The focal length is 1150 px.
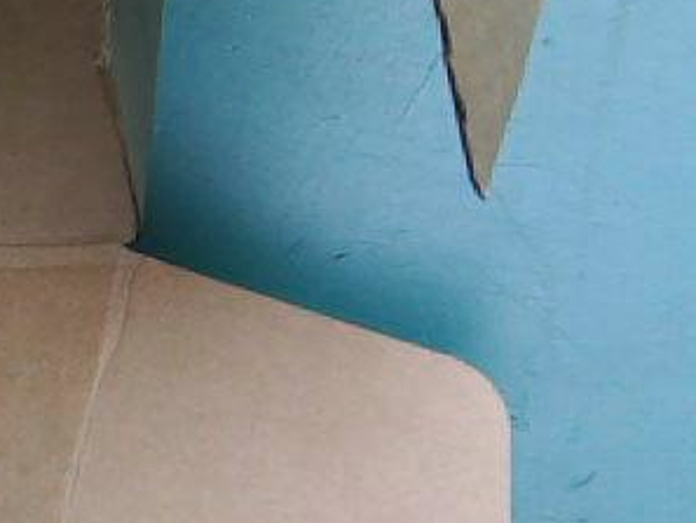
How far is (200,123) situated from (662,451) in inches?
6.68

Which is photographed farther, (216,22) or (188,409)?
(216,22)

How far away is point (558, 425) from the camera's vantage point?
30.0 cm

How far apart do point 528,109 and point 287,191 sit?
0.08 m

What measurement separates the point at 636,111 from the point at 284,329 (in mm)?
129

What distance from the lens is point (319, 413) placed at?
0.30m

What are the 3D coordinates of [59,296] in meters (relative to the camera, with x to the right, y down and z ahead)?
(-0.080, 0.010, 0.316)

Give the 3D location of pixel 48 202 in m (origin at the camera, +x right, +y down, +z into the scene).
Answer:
(-0.088, -0.018, 0.333)

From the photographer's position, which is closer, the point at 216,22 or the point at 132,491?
the point at 132,491

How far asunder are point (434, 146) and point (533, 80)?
1.57 inches

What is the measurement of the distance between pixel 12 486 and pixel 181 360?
0.06 meters

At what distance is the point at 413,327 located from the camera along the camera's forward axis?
1.051 ft

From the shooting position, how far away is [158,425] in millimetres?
295

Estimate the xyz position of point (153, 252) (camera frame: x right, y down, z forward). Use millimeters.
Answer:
(-57, -3, 337)

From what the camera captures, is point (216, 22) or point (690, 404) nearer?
point (690, 404)

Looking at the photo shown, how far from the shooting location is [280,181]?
35.3cm

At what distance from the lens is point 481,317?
0.32 metres

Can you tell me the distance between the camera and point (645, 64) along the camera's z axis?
37.7 centimetres

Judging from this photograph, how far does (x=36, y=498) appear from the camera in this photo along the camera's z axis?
0.28 m

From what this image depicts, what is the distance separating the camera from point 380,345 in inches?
12.31

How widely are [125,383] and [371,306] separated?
0.07 m
